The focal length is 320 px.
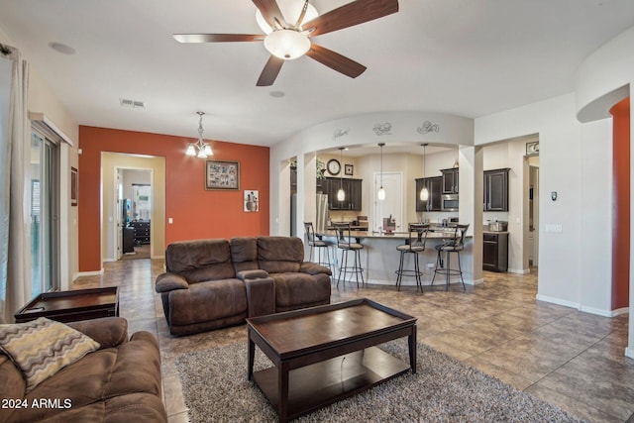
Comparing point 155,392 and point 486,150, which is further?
point 486,150

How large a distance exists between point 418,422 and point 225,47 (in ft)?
11.5

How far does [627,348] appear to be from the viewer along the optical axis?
285cm

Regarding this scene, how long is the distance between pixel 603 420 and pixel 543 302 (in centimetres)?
290

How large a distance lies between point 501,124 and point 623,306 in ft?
9.75

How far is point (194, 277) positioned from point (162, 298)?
488 mm

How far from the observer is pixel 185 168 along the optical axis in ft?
23.1

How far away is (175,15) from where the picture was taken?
8.73 feet

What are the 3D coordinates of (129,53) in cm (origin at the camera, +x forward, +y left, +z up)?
(331, 195, 164)

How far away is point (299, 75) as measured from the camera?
382 cm

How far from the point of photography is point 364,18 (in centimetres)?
211

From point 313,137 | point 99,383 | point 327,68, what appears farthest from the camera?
point 313,137

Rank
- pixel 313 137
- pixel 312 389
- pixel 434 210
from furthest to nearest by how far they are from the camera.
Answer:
1. pixel 434 210
2. pixel 313 137
3. pixel 312 389

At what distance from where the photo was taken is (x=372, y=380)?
7.44 feet

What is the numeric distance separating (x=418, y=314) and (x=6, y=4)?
491cm

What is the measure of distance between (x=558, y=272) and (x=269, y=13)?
4882mm

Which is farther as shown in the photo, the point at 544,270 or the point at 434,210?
the point at 434,210

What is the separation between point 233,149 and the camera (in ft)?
25.0

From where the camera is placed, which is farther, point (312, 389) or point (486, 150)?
point (486, 150)

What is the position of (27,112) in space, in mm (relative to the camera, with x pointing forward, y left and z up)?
(3199, 2911, 995)

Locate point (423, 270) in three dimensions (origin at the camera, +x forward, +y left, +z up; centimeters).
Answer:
(557, -186, -104)

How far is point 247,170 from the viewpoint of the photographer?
307 inches

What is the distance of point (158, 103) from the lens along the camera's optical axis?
191 inches
